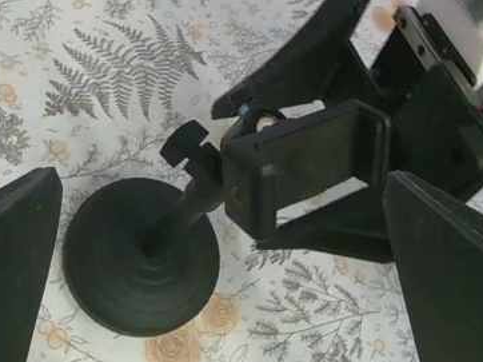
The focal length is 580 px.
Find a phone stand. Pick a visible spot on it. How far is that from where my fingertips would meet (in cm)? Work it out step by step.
Where the fingertips would meet: at (225, 184), depth ~ 14.9 cm
Phone stand: at (142, 245), depth ~ 39.8 cm
Forward = object depth - fingertip depth = 39.8 - 14.9 = 24.9 cm
Right of the fingertips ~ -6.1 cm
Down from the fingertips ~ 7.4 cm
Total distance = sqrt(forward**2 + right**2 + down**2) = sqrt(24.9**2 + (-6.1)**2 + 7.4**2) = 26.7 cm
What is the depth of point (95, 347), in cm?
37.1
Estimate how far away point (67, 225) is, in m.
0.40
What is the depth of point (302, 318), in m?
0.44
